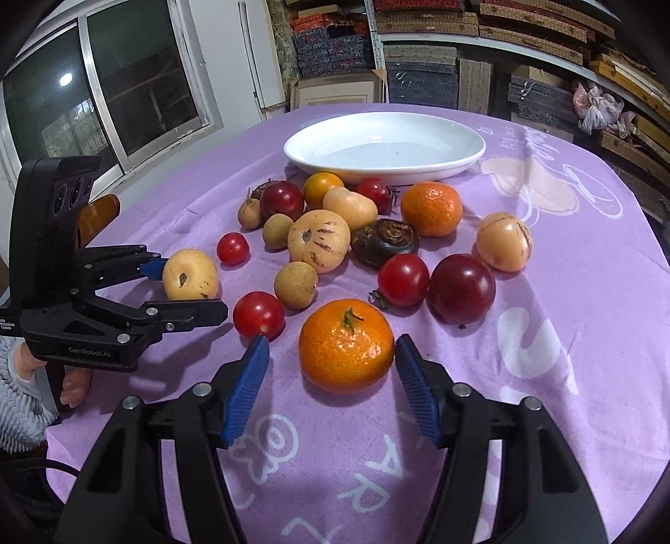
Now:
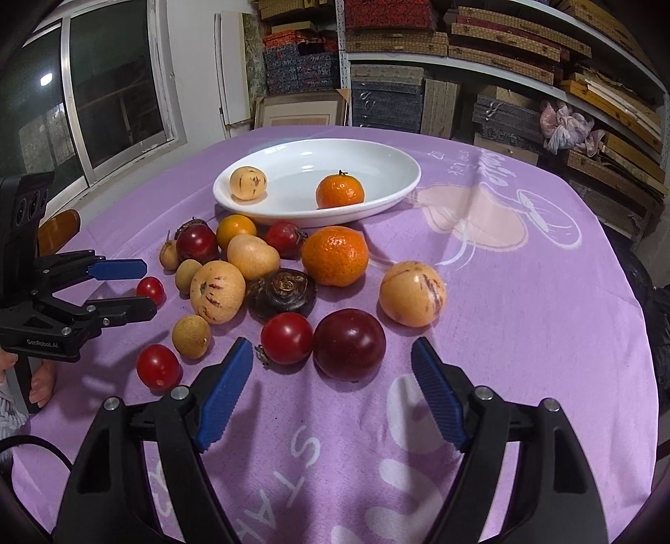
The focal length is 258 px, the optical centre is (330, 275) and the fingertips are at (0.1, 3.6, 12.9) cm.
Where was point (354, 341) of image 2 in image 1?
[474, 278]
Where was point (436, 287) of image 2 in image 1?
[527, 233]
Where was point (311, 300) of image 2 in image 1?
[416, 247]
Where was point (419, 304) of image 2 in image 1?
[517, 247]
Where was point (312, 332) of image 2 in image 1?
[430, 272]
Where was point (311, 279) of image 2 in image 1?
[413, 228]
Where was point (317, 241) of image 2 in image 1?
[419, 191]
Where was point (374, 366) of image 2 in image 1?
[488, 303]
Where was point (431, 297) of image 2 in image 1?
[525, 242]
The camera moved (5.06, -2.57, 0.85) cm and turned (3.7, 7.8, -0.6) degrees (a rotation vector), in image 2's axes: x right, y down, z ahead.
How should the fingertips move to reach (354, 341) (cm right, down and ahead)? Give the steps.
Same point in image 1: (474, 278)
Lens distortion: too large to triangulate
Estimated depth ≈ 12.8 cm
Right of the camera = (x - centre x) × depth / focal length = (354 - 330) × 12.8 / 258 = 1.2 cm
Down from the camera = (y - centre y) × depth / focal length = (341 - 275) × 12.8 / 258 = 3.3 cm
From the fingertips = (right, down, depth) - fingertips = (1.2, 3.3, 12.8) - (0.1, 3.6, 12.9) = (1.1, -0.3, -0.1) cm
Between the fingers? yes
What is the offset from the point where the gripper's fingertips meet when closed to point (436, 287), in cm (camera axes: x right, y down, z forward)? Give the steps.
Same point in image 1: (527, 233)
Lens distortion: too large to triangulate
Estimated depth ≈ 15.1 cm
Right of the camera ≈ 6.5 cm
Down from the camera ≈ 0.7 cm
From the fingertips = (right, down, depth) - fingertips = (6.5, 0.7, 15.1) - (0.1, 3.6, 12.9) = (6.4, -2.9, 2.2) cm
Between the fingers? no
